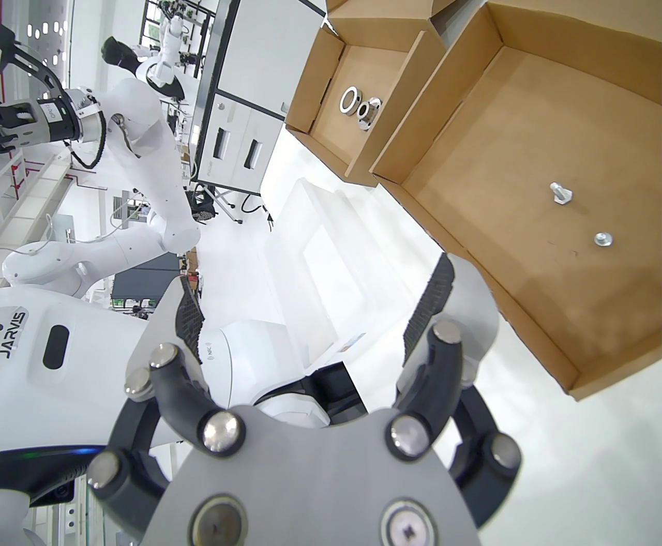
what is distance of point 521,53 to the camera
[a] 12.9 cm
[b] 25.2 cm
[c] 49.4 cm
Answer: b
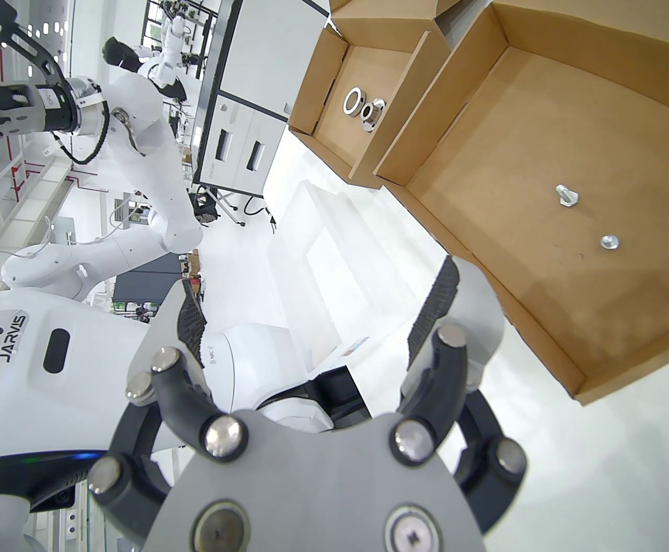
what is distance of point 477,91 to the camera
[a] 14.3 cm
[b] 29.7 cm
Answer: b
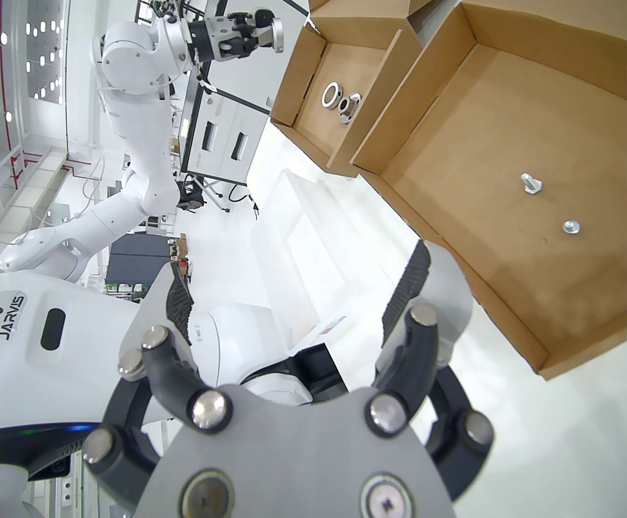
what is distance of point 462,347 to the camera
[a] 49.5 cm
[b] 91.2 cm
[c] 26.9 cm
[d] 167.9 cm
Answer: c
